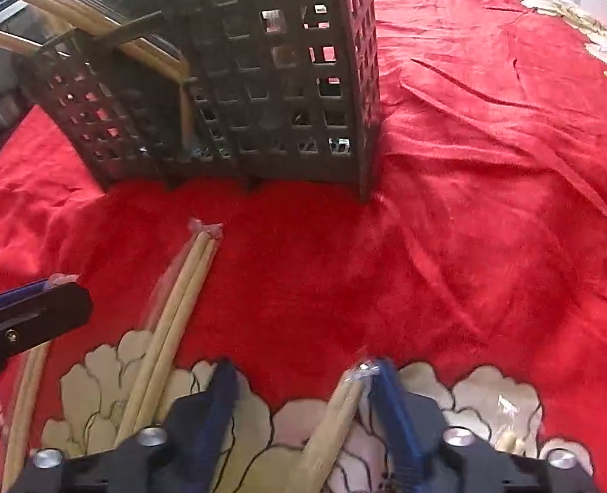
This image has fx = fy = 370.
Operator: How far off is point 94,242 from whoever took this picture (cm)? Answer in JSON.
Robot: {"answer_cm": 17.9}
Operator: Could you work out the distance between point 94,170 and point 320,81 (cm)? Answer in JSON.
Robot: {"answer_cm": 15.8}
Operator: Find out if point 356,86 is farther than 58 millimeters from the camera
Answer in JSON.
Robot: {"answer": true}
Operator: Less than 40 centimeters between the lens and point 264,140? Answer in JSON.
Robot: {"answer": true}
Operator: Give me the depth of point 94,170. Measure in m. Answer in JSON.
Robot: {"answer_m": 0.201}
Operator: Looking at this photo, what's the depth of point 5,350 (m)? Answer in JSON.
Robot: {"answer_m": 0.097}
